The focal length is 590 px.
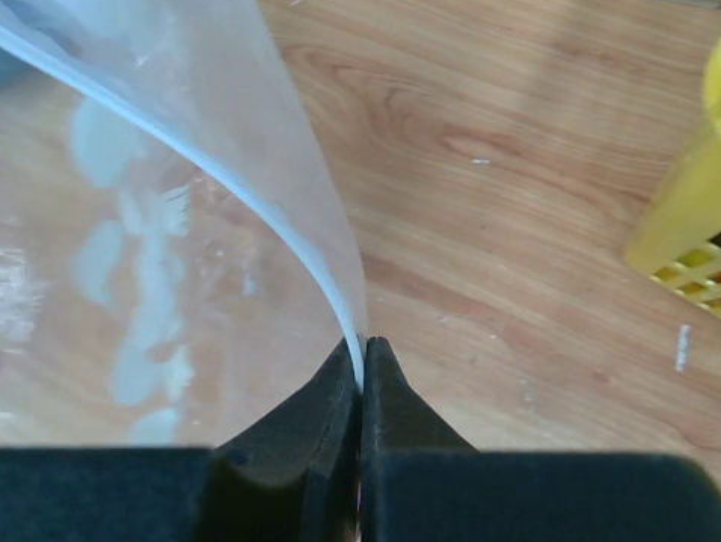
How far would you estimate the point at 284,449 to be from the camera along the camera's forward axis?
3.16 inches

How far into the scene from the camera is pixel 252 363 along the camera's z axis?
0.353 m

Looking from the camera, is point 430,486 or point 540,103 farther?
point 540,103

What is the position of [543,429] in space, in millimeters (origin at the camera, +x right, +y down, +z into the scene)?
(102, 88, 320)

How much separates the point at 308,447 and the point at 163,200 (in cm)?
32.9

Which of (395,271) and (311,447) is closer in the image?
(311,447)

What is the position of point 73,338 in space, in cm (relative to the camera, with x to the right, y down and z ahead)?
(-17.9, 4.2, 37.3)

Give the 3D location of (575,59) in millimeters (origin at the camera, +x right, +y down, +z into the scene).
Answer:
(132, -130, 354)

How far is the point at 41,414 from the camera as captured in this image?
0.368m

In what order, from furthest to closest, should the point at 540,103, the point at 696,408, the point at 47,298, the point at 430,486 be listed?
the point at 47,298 > the point at 540,103 > the point at 696,408 > the point at 430,486

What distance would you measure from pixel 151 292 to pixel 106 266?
0.036 metres

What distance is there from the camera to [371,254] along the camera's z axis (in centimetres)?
35.3

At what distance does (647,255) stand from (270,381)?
217 millimetres

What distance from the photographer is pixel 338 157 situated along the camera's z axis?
367mm

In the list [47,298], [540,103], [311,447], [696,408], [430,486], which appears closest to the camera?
[430,486]

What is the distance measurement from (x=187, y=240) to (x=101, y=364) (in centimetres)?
9.2

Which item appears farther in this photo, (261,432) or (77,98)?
(77,98)

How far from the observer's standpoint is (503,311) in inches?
13.19

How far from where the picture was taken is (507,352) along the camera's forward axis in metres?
0.331

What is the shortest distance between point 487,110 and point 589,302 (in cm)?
13.1

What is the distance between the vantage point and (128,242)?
14.92 inches

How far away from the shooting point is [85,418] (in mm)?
363

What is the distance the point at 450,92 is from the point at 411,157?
4.8cm
